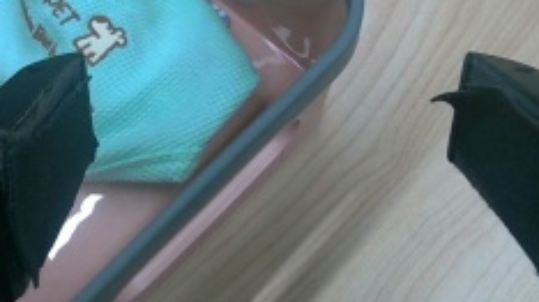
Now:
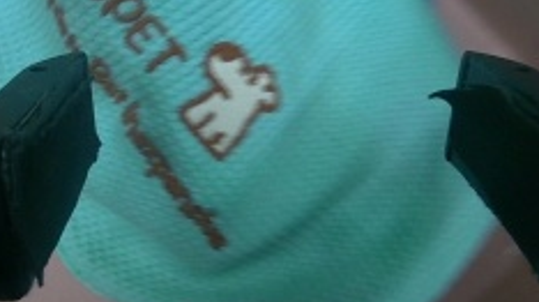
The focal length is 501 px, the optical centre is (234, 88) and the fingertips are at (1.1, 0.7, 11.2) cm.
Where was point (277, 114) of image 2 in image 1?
[124, 48]
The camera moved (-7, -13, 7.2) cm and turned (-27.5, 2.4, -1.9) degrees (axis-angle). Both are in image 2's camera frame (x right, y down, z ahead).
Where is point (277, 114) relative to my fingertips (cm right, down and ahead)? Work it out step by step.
Match in image 1: (124, 48)
Lens distortion: small
Without the rotation = (124, 48) rotated by (27.5, -2.4, 1.9) degrees = (86, -233)
Parallax in y = -233 − 114 = -347 px
Pixels from centre = -233 − 88 = -321 px
Depth = (focal length × move down − pixels from centre × move ahead) / parallax = (501 × (-13) − (-321) × 7.2) / (-347) = (-6513 − (-2311.2)) / (-347) = -4201.8 / (-347) = 12.1 cm
Right of the camera = (x − centre x) × depth / focal length = (277 − 234) × 12.1 / 501 = 1.0 cm
Down from the camera = (y − centre y) × depth / focal length = (114 − 88) × 12.1 / 501 = 0.6 cm
Offset = (right, down, depth) − fingertips = (1.0, 0.6, 12.1) − (1.1, 0.7, 11.2) = (-0.1, -0.1, 0.9) cm
Between the fingers? maybe
